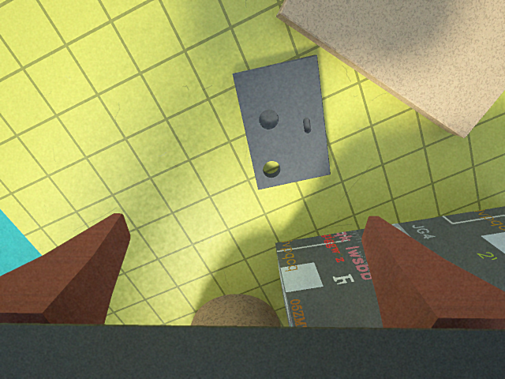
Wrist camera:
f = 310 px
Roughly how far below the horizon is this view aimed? 66°
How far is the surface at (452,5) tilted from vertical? 90°
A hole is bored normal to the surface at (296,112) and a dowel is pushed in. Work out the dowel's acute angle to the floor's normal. 0°
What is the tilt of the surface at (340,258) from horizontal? 90°
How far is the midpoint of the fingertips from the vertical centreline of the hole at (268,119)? 1 inch
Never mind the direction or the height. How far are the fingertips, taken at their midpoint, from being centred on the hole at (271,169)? 1 inch
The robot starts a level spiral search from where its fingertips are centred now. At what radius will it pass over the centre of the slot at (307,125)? 2 inches
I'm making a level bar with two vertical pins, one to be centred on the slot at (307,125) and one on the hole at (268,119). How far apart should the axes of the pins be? 1 inch
